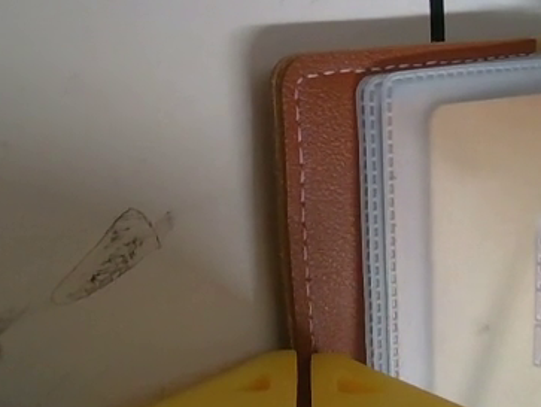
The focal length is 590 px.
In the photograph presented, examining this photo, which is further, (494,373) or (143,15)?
(494,373)

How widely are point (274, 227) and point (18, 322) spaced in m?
0.038

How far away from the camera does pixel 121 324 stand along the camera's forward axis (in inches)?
3.14

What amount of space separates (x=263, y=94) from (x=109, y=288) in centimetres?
3.5

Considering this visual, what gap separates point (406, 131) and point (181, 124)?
3.4 cm

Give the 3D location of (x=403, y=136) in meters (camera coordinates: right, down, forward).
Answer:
(0.020, -0.010, 0.088)

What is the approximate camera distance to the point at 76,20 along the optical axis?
7.1 centimetres

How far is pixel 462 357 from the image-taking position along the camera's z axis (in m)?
0.101

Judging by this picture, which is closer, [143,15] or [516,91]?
[143,15]

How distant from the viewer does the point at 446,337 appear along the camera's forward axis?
9.9 centimetres

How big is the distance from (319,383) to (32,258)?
0.132 feet

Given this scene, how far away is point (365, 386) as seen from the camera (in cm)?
8.0

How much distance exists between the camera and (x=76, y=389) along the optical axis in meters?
0.078

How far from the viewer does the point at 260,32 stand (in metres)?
0.085

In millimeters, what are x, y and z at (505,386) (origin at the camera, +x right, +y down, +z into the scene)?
(42, 33, 106)

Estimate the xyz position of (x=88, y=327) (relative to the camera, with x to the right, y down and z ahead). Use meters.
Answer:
(-0.023, 0.016, 0.077)

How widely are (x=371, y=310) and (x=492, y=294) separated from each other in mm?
24

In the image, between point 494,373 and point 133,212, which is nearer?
point 133,212

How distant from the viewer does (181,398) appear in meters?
0.077

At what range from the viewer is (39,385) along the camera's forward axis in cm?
7.5
